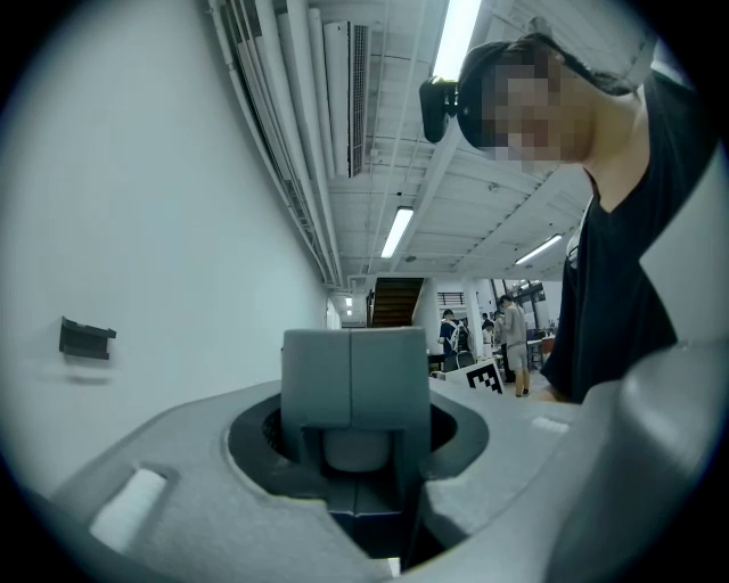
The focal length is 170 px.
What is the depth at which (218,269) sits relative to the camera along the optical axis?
851mm

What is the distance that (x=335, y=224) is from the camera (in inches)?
101.19

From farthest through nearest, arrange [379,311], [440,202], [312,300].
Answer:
[379,311]
[312,300]
[440,202]

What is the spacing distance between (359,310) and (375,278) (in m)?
0.922

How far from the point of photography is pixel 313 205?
170.5cm

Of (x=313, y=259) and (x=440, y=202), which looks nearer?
(x=440, y=202)

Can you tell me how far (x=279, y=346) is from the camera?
1.666 m

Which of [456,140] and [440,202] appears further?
[440,202]

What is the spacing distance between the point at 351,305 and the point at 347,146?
11.151 feet

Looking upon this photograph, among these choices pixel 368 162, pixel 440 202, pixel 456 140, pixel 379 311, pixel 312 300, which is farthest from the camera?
pixel 379 311

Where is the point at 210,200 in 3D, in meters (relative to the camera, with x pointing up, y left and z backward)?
(0.501, 0.842, -0.719)

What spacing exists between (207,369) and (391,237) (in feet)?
7.700

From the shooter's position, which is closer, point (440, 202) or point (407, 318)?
point (440, 202)

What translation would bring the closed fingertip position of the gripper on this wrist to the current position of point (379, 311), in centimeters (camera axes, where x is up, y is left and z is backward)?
(-44.8, -44.5, -388.3)

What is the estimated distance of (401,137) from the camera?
128.3 centimetres

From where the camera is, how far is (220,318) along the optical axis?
2.813 ft

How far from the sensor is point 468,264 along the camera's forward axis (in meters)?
3.679

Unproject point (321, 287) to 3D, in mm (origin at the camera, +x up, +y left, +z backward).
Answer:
(57, 875, -3843)

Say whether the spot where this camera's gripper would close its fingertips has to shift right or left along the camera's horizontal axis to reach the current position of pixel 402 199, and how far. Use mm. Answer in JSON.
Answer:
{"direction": "right", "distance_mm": 546}

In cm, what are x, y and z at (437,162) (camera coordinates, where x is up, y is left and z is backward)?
(124.7, -75.4, -137.0)

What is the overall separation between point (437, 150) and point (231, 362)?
2449 millimetres

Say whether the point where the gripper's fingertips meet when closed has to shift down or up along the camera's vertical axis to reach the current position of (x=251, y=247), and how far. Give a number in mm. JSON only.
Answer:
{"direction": "up", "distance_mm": 386}

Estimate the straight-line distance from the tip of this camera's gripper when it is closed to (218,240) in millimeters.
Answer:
1174

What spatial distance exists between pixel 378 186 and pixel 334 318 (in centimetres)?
313.3

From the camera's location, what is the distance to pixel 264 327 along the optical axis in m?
1.396

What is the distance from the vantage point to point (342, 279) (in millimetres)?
3886

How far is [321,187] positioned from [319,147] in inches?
15.66
